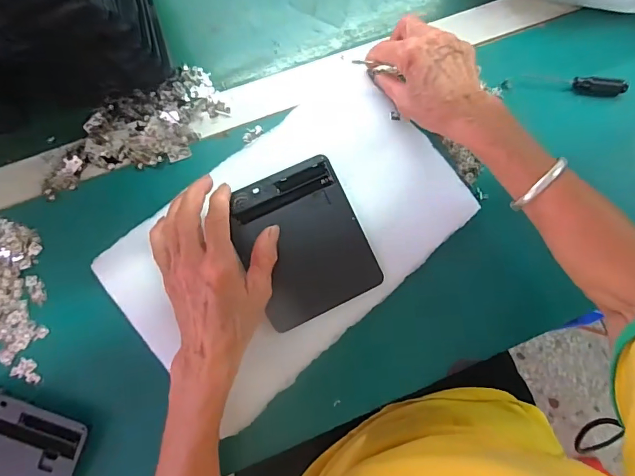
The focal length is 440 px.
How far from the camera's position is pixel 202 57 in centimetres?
45.7

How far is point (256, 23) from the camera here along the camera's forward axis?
460mm

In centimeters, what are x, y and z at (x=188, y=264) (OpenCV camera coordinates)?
(-9.7, 2.1, 34.6)

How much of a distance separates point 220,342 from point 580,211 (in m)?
0.298

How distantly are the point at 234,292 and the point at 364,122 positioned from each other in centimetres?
20.6

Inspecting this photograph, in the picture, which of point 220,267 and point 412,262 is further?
point 412,262

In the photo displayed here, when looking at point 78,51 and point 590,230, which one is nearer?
point 590,230

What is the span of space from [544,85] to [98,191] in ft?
1.488

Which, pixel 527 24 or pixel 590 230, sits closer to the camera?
pixel 590 230

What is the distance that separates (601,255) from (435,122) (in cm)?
16.9

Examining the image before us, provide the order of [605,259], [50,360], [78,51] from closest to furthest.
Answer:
1. [605,259]
2. [78,51]
3. [50,360]

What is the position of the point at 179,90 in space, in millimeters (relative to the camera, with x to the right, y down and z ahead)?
(-133, -145, 451)

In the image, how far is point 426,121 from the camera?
371 mm

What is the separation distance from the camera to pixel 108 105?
1.461 ft

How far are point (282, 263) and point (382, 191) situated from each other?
0.385 feet

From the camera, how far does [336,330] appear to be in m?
0.404

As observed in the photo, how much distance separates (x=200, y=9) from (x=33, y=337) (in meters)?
0.349

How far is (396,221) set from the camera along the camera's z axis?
414 mm

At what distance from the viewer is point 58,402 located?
0.408 metres

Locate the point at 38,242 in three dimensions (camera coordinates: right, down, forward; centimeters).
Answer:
(-25.2, 0.5, 42.7)

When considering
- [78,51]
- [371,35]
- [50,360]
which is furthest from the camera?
[371,35]

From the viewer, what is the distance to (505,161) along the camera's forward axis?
340 millimetres

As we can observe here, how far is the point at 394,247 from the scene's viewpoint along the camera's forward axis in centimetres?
40.8
